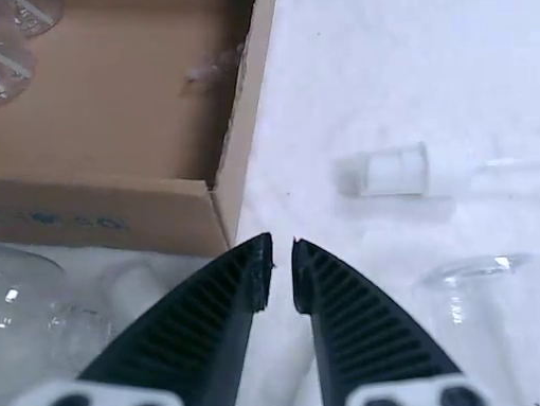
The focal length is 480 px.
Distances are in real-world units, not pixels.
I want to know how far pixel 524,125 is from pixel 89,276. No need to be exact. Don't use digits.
Seven inches.

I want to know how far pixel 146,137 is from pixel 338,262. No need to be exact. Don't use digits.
Five inches.

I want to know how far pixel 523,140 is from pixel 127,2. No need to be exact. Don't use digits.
Eight inches.

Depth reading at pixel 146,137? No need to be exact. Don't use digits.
Eight inches.

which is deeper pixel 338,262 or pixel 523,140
Pixel 523,140.

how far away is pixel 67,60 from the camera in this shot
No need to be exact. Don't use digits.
Nine inches.

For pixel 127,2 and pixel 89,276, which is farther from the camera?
Pixel 127,2.

